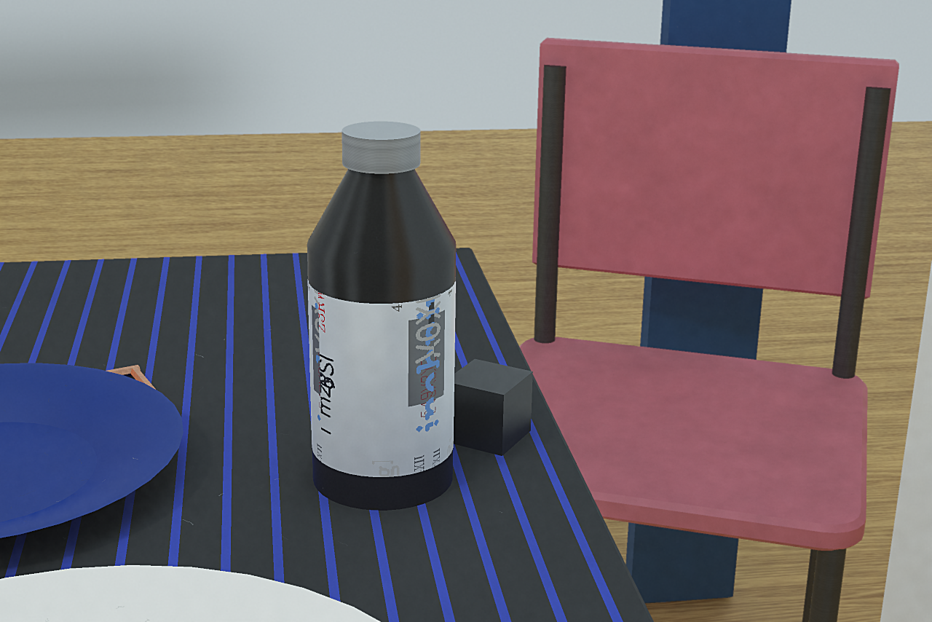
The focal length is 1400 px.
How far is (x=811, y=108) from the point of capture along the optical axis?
64.35 inches

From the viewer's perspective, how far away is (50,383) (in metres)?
0.636

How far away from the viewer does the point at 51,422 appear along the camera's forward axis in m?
0.618

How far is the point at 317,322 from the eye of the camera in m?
0.543

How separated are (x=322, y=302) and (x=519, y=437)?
128 mm

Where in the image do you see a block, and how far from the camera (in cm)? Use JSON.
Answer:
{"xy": [491, 406], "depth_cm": 59.9}

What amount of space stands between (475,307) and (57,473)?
0.897 feet

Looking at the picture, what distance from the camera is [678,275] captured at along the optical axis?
1.748 meters

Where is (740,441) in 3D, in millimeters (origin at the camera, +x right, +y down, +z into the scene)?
(305, 145, 1554)

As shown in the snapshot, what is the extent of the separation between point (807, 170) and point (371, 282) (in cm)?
123.0

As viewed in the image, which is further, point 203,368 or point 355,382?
point 203,368

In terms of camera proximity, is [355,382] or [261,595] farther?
[355,382]

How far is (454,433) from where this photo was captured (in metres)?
0.613

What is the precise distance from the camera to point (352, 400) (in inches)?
21.36

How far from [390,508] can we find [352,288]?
0.307ft

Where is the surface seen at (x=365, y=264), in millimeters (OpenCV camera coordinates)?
(-37, -17, 522)

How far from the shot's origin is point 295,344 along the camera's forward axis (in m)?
0.719
